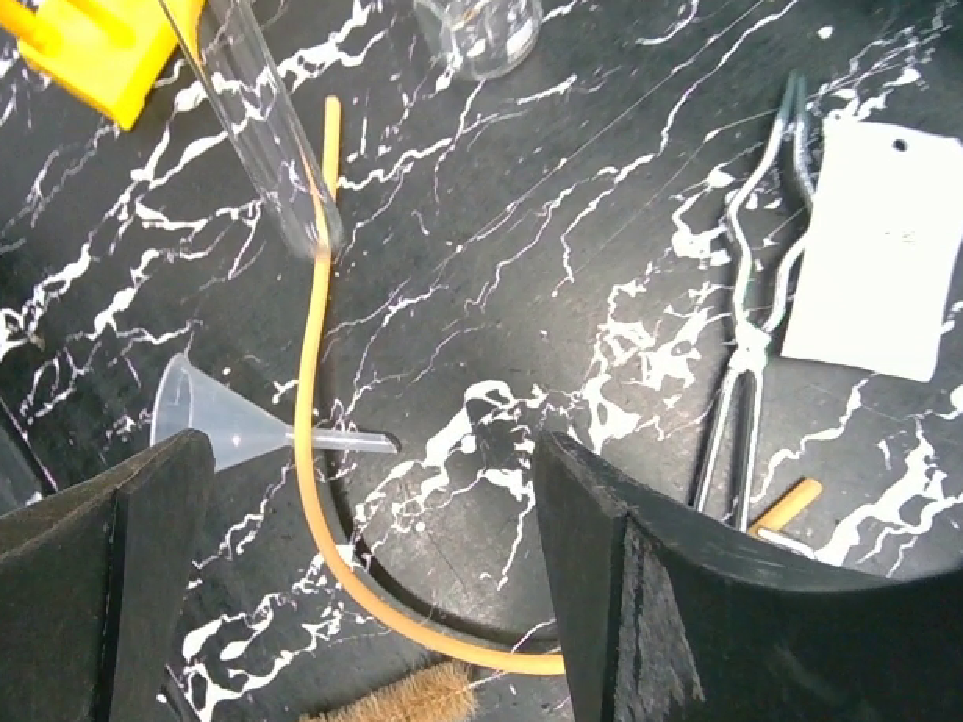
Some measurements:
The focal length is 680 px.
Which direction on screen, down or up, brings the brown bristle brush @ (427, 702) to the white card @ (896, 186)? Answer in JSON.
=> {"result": "up"}
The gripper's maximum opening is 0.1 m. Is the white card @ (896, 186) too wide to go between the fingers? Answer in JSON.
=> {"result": false}
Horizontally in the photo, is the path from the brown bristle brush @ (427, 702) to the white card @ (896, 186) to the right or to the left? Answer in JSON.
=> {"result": "right"}
